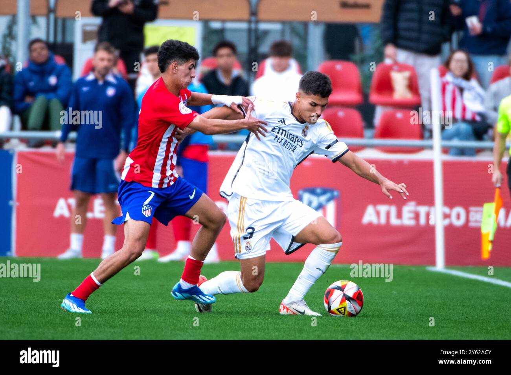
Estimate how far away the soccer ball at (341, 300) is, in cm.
593.0
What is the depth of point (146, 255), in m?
10.211
